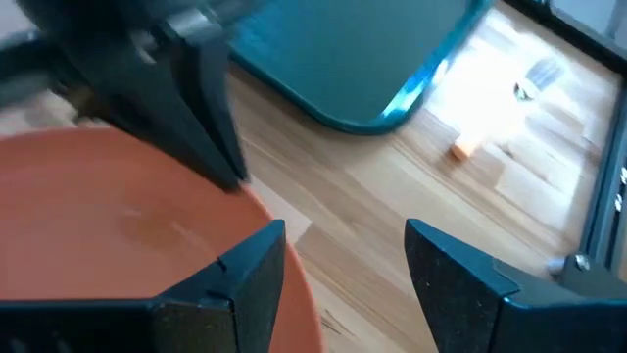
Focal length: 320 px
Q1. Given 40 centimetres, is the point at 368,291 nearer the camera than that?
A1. yep

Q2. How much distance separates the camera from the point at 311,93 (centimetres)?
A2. I'd say 28.9 centimetres.

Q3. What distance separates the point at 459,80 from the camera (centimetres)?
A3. About 34.0 centimetres.

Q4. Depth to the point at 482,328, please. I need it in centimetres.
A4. It's roughly 6.5 centimetres from the lens.

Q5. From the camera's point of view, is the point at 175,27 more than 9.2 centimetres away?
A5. yep

